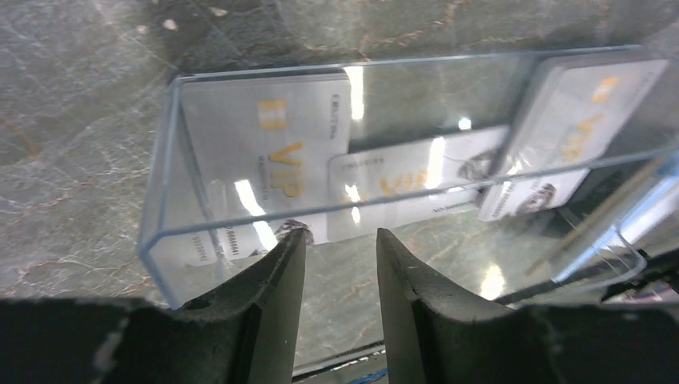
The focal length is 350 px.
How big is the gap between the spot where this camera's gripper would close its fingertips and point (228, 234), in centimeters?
5.2

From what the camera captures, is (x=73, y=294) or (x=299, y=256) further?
(x=73, y=294)

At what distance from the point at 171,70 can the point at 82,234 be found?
0.265 ft

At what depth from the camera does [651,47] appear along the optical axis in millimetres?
153

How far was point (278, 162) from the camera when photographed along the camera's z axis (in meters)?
0.134

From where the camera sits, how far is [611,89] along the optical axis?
0.145 meters

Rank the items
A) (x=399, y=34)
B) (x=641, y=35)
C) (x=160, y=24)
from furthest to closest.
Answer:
(x=641, y=35) > (x=399, y=34) > (x=160, y=24)

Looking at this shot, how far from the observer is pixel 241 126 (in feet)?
0.391

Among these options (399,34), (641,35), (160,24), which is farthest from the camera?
(641,35)

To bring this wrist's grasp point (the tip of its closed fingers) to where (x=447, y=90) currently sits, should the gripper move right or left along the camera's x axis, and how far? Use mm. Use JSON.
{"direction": "right", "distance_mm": 42}

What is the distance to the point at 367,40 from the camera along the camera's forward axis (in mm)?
113

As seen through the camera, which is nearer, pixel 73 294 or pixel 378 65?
pixel 378 65

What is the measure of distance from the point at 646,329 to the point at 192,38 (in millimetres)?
112

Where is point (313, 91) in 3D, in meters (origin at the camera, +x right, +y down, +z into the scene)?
(-0.011, -0.035, 0.118)

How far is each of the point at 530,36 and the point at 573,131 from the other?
0.179 ft

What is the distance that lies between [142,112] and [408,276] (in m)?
0.095

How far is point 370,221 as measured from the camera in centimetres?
18.3

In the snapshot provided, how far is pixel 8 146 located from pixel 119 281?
0.079 metres

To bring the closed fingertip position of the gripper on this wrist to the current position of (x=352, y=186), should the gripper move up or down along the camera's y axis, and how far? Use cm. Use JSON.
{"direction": "up", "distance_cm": 2.1}

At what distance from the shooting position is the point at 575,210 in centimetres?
23.0

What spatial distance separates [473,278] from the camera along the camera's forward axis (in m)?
0.280

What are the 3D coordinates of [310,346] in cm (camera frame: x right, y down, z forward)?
(-2.9, 12.5, 28.1)

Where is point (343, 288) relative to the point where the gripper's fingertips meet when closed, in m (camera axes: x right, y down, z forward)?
(0.001, 0.044, 0.078)

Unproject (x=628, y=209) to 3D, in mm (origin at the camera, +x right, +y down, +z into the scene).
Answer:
(171, 9, 207)

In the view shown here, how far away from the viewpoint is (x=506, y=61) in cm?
13.5

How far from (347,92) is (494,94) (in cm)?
6.6

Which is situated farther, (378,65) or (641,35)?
(641,35)
